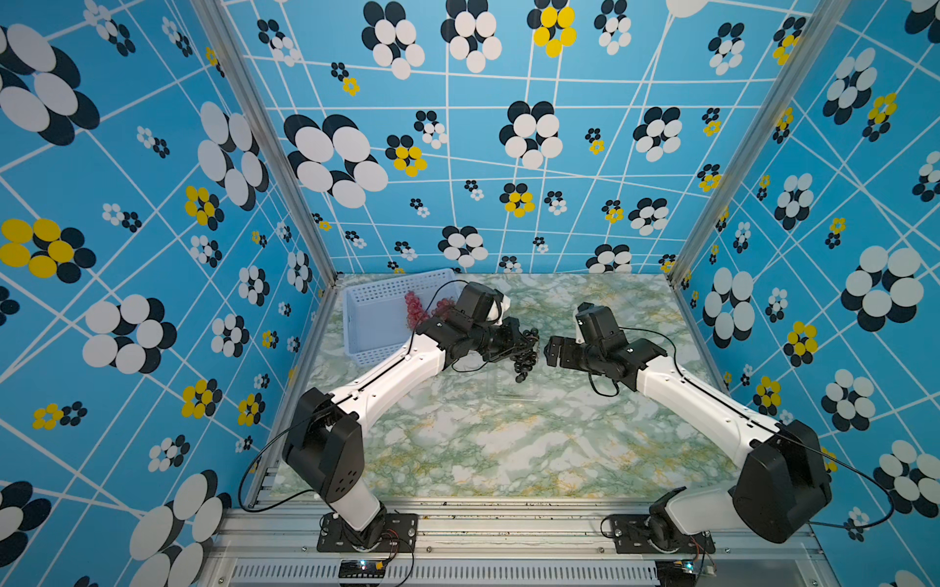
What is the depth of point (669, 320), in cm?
111.2
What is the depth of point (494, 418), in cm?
91.5
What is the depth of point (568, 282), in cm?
121.8
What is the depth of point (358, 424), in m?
0.439
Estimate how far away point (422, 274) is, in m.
1.138
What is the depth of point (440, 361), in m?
0.571
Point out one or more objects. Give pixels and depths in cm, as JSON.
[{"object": "red grape bunch", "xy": [412, 301], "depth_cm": 112.0}]
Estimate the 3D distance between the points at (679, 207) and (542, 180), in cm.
41.7
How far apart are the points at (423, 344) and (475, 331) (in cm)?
13.2
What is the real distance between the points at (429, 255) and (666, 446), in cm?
88.5
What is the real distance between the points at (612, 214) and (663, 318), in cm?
35.9
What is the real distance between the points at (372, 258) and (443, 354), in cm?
79.0
